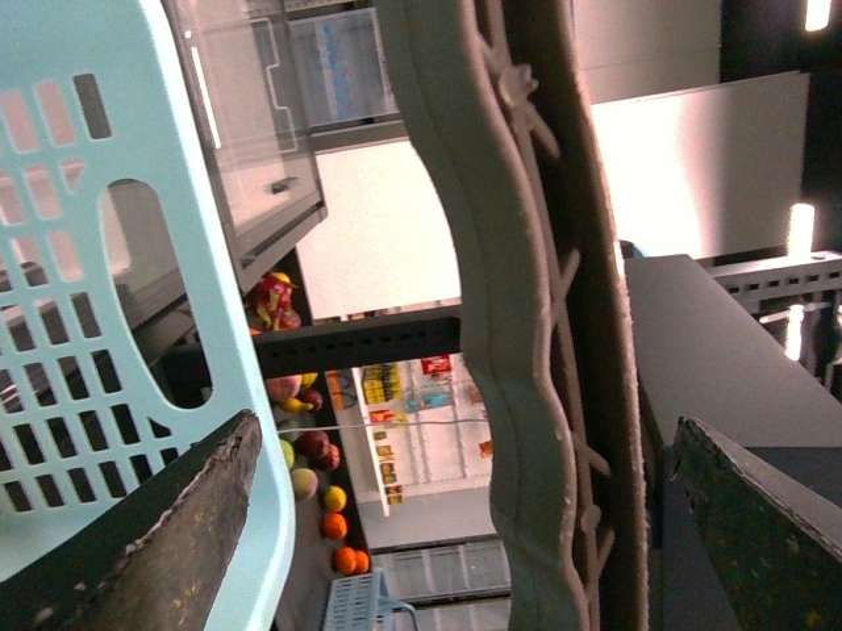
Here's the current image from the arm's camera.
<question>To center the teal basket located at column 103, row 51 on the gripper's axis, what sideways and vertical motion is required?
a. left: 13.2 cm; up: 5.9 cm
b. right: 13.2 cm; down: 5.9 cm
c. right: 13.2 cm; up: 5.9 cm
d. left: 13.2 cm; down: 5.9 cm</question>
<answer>a. left: 13.2 cm; up: 5.9 cm</answer>
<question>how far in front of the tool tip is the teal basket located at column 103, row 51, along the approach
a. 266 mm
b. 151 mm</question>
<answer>b. 151 mm</answer>
